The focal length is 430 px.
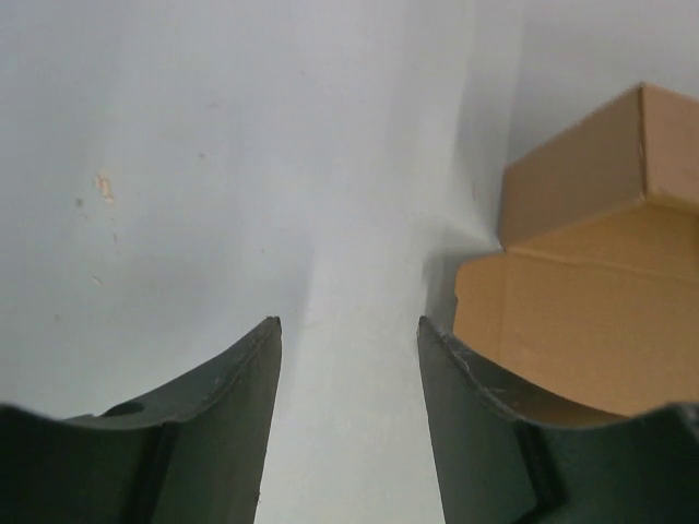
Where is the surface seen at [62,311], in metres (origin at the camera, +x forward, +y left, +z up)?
(0.192, 0.128, -0.023)

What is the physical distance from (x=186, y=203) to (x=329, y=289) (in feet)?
0.27

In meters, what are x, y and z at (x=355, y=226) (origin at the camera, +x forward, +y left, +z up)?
(0.231, -0.004, 0.019)

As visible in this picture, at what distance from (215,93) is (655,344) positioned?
0.30 m

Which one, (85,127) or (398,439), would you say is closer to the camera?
(85,127)

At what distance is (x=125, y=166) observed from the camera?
20.3cm

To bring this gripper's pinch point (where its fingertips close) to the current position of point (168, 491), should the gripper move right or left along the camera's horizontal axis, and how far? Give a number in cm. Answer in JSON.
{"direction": "left", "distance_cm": 2.3}

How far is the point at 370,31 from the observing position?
242mm

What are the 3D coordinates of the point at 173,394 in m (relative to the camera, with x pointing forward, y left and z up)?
(0.084, 0.034, -0.026)

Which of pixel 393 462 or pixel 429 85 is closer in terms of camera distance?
pixel 393 462

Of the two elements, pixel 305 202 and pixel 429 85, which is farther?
pixel 429 85

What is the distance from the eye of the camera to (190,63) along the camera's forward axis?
0.703ft

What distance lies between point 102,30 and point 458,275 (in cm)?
21.2

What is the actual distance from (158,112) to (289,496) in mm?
200

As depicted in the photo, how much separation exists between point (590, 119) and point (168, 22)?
211 mm

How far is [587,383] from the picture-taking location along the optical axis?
257 millimetres

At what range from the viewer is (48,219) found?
0.633 feet

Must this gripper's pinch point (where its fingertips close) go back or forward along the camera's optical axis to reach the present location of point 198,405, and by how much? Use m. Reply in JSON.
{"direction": "back", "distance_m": 0.072}

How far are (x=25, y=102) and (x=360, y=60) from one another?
16.5 centimetres

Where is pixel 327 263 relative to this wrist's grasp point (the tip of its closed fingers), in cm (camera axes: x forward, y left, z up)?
(7.6, 0.9, 1.7)

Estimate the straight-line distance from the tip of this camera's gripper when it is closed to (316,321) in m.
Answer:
0.07

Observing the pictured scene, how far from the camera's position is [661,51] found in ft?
0.98

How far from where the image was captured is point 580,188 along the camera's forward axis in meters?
0.20

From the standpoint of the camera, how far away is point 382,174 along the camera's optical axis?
237 mm

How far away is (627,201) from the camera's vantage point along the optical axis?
170mm
